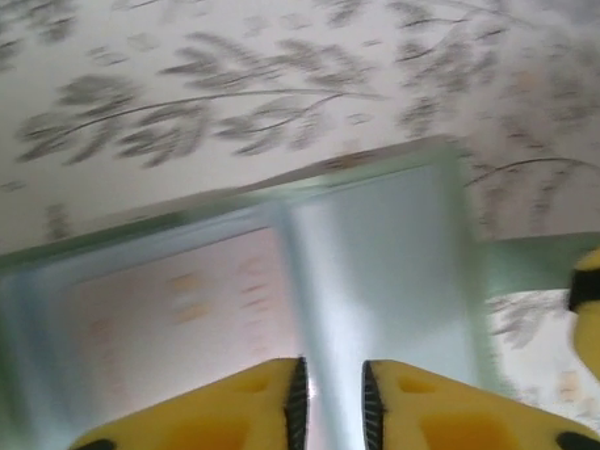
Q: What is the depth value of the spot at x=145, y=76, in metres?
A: About 0.137 metres.
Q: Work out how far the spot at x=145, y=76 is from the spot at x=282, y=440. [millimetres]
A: They're about 105 millimetres apart.
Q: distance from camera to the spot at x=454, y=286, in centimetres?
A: It's roughly 18.0 centimetres from the lens.
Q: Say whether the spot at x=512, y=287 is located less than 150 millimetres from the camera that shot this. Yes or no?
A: no
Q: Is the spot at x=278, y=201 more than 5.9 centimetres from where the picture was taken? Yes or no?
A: yes
